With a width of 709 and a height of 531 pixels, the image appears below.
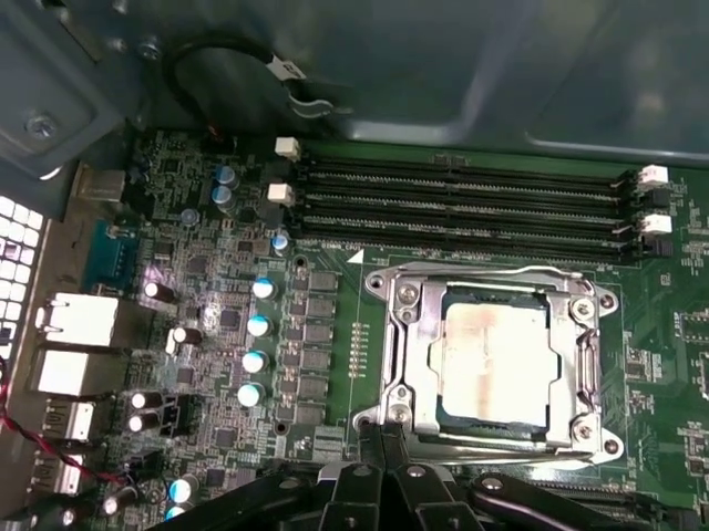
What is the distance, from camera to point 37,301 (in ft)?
0.49

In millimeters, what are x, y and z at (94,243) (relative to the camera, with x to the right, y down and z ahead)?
(-104, -11, 176)

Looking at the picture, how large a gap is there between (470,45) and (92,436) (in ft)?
0.62

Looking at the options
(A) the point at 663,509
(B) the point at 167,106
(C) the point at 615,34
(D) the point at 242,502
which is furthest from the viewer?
(B) the point at 167,106

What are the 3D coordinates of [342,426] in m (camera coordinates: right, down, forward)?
(-0.004, 0.060, 0.170)

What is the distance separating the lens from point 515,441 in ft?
0.54

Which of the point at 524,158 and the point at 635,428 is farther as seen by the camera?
the point at 524,158

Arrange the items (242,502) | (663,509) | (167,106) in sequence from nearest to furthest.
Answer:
(242,502) < (663,509) < (167,106)

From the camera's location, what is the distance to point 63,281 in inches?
6.32

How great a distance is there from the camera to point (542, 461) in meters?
0.16

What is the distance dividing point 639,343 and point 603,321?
0.054ft

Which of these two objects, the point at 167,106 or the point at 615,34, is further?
the point at 167,106

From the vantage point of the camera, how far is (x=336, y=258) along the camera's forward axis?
0.18 m

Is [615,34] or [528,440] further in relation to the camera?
[528,440]

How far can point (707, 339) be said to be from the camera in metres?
0.18

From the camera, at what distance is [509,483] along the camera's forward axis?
10.5 centimetres

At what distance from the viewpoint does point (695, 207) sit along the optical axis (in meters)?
0.19

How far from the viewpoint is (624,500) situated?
161 mm

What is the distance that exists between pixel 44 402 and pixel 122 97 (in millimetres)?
111

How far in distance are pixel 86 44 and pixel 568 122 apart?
0.17m

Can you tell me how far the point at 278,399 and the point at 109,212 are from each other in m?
0.10

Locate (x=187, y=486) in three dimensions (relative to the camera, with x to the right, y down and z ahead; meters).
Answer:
(-0.061, 0.079, 0.159)

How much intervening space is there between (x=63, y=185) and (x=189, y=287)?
0.193ft
